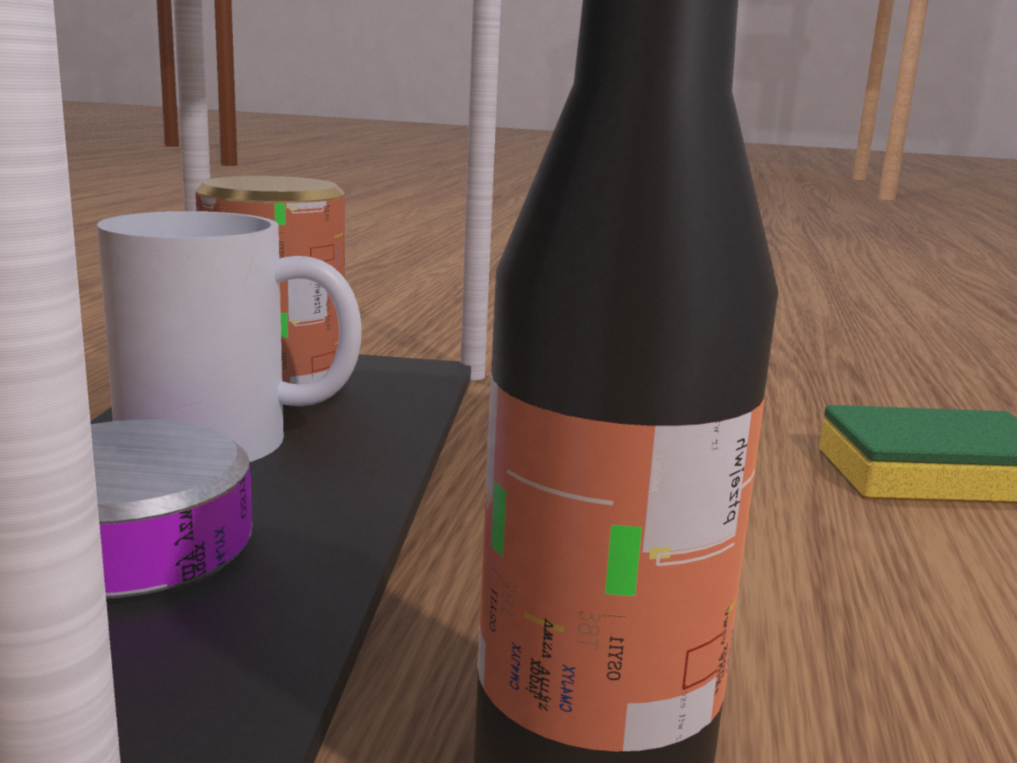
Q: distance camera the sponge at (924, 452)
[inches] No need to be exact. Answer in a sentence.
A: Along the camera's viewing axis, the sponge at (924, 452) is 17 inches out.
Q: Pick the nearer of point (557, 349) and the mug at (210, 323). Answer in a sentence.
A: In this photo, of point (557, 349) and the mug at (210, 323), the one closer to the camera is point (557, 349).
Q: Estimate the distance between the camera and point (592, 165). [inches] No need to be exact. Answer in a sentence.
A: Relative to the camera, point (592, 165) sits at a depth of 7 inches.
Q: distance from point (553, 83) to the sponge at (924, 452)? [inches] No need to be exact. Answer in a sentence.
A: The distance from point (553, 83) to the sponge at (924, 452) is 116 inches.
